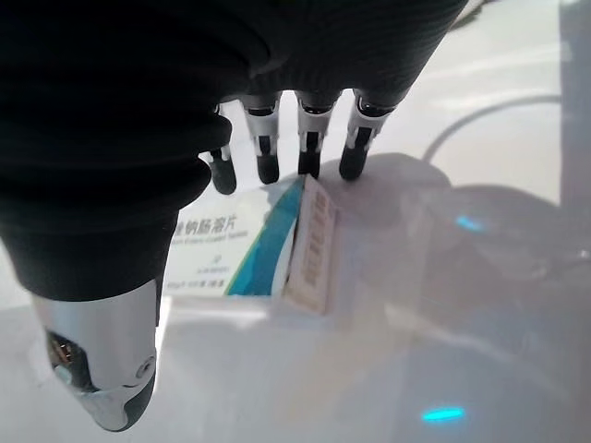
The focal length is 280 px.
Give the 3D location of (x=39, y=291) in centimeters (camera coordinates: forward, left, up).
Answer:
(6.0, 5.3, -1.4)

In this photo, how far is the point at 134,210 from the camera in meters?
0.05

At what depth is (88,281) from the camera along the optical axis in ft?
0.20

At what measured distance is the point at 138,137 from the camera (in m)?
0.05

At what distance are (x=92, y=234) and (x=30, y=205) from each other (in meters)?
0.01

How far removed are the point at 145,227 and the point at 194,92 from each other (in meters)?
0.03

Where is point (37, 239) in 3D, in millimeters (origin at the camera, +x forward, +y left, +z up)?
(53, 47, -3)

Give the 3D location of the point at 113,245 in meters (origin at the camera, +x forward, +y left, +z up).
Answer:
(0.058, 0.036, -0.004)

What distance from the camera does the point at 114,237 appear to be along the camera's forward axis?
0.187 feet

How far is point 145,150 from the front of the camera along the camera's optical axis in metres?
0.05

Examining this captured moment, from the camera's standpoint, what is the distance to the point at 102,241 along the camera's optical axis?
2.21 inches

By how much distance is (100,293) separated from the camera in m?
0.06

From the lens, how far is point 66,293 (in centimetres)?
6.0

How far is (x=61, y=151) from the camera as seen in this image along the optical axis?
47 millimetres

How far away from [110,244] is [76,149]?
0.02m
